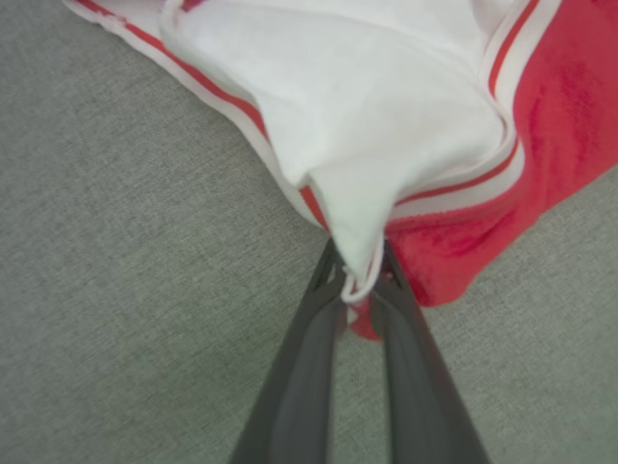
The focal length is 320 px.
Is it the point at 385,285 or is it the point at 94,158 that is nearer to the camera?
the point at 385,285

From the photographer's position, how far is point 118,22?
4.81 inches

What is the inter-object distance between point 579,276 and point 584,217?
0.025 m

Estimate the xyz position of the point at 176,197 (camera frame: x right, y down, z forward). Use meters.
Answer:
(-0.049, -0.013, 0.122)

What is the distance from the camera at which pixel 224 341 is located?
0.404 feet

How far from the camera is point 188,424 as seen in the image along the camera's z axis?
0.126 metres

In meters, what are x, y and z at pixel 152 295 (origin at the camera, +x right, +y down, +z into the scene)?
(-0.058, 0.023, 0.124)

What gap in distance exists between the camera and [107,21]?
0.123 m

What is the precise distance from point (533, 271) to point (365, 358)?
7.7 centimetres

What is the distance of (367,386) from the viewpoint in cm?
12.3

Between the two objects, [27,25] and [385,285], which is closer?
[385,285]

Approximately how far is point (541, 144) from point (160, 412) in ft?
0.584

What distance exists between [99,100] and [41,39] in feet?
0.118

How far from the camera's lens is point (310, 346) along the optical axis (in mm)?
66

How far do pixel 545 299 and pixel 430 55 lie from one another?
108 millimetres

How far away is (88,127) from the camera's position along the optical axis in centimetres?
12.4

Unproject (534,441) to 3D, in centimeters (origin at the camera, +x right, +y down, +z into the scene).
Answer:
(9.9, 9.3, 12.6)

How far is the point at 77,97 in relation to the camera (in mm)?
124

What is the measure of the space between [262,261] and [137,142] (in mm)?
65

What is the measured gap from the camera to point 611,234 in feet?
0.381
